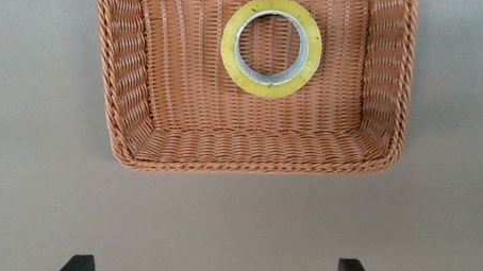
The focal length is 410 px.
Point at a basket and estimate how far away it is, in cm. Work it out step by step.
Pixel: (125, 68)
Endpoints: (102, 60), (413, 64)
Apparent size = √((413 − 102)² + (64 − 60)²) = 311 px
True size ≈ 34.9 cm
Distance from the camera = focal length × true size / apparent size = 410 × 34.9 / 311 = 46.0 cm
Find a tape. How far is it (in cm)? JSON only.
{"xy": [271, 46], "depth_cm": 51.5}
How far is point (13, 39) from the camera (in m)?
0.514
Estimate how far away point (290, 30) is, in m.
0.510
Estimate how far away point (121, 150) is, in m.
0.495
